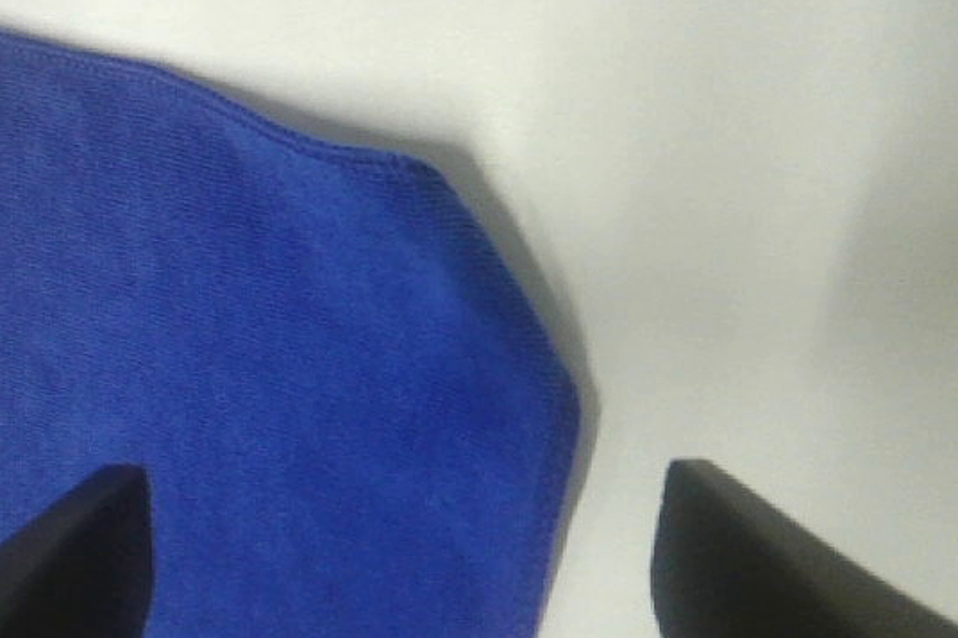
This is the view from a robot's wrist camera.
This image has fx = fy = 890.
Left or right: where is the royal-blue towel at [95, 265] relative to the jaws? left
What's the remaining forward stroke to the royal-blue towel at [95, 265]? roughly 11.7 centimeters
